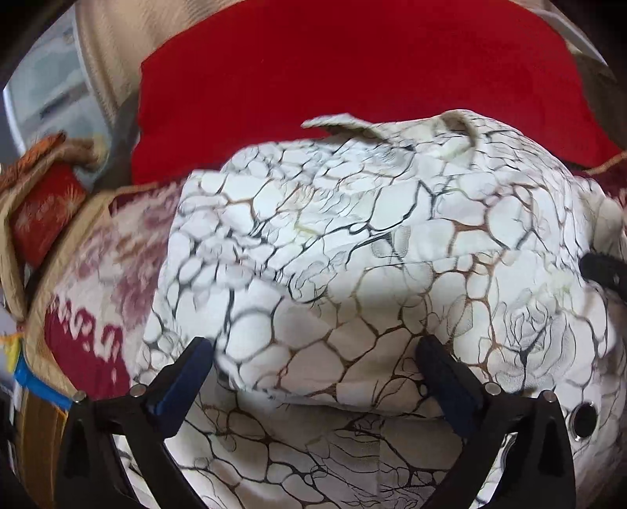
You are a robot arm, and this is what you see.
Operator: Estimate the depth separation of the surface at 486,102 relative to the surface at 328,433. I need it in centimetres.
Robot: Around 18.0 cm.
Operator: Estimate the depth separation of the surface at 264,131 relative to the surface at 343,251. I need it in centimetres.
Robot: Around 25.9 cm.
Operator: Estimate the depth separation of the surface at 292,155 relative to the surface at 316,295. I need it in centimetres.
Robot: Around 10.7 cm.
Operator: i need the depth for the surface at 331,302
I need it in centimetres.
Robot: Around 12.1 cm.
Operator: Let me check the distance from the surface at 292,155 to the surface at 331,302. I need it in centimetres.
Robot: Around 18.2 cm.
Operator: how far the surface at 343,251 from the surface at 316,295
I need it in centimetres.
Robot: Around 3.4 cm.
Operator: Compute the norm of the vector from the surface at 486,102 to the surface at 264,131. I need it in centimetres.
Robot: Around 43.7 cm.
